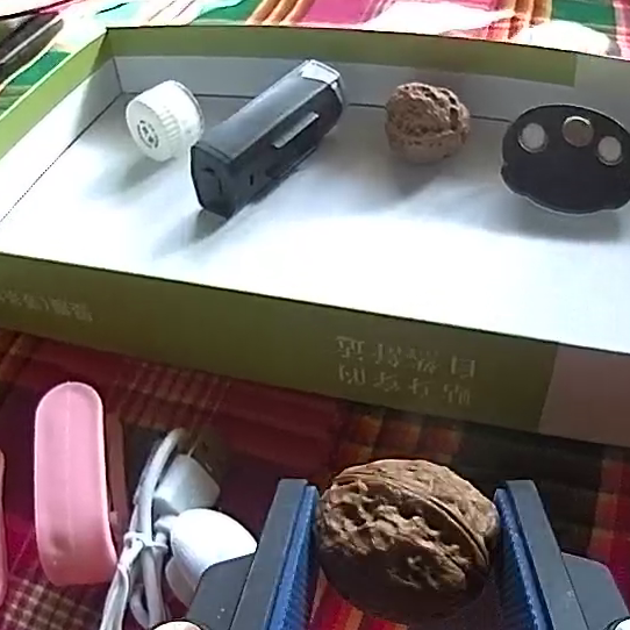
Query: If the walnut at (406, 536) were perfectly sharp in this shot, would any blur on the white cap at (167, 121) come from it being behind the focus or in front of the focus?
[A] in front of the focus [B] behind the focus
Result: [B] behind the focus
Query: For someone standing behind the camera and facing the same way, is the white cap at (167, 121) to their left or right of the walnut?
[A] left [B] right
Result: [A] left
Query: If a function returns true when its first argument is nearer the camera, does `check(the white cap at (167, 121), the walnut)` return true?
[A] no [B] yes
Result: [A] no
Query: If the image is covered over from the bottom upward, is the white cap at (167, 121) hidden before the walnut?
[A] no [B] yes
Result: [A] no
Query: In the camera image, which way does the gripper travel when it goes straight from the white cap at (167, 121) over to the walnut: left or right?
[A] left [B] right
Result: [B] right
